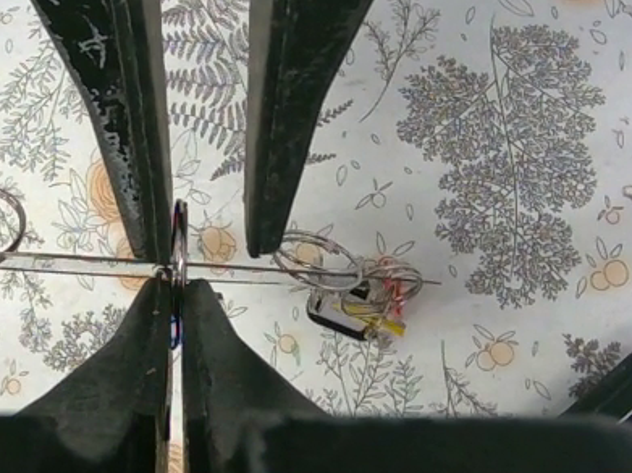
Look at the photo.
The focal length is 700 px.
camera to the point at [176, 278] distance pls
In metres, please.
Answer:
About 0.140 metres from the camera.
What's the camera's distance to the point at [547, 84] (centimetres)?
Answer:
Depth: 34.5 centimetres.
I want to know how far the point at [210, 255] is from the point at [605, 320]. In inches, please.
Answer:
The distance is about 6.9 inches.
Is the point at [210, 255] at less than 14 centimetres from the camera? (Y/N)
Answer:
N
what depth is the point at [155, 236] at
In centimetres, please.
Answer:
12.7 centimetres.
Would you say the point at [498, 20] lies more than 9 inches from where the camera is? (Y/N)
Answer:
Y
